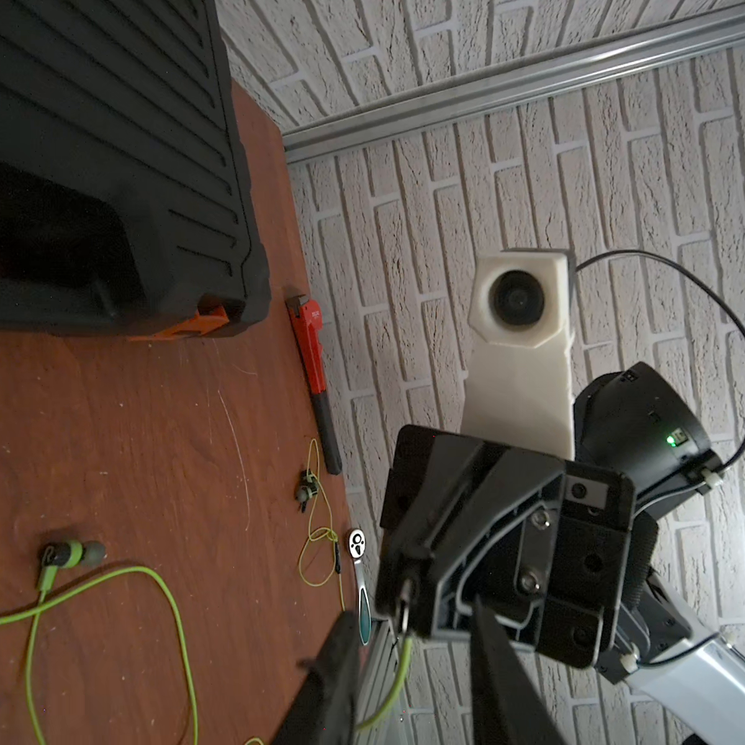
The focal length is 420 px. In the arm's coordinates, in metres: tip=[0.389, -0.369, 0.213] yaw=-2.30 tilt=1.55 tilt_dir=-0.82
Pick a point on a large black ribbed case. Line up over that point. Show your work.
Large black ribbed case: pixel (40, 179)
Going straight down, the gripper lands: left of the picture
Error right in the picture ≈ -0.104 m (measured parallel to the ground, though from here the point appears right of the landing spot)
Error up in the picture ≈ 0.110 m
Picture right, in the arm's axes = (cos(yaw), sin(yaw)) = (cos(-2.30), sin(-2.30)) = (-0.666, -0.746)
Picture up, in the arm's axes = (-sin(yaw), cos(yaw)) = (0.746, -0.666)
Move = error right × picture right + error up × picture up = -0.104 × (-0.666, -0.746) + 0.110 × (0.746, -0.666) = (0.151, 0.004) m
New position = tip + move = (0.389, -0.369) + (0.151, 0.004) = (0.540, -0.365) m
Distance to move = √(0.151² + 0.004²) = 0.151 m
Already lined up (within 0.02 m)? 0.151 ≥ 0.02, so no
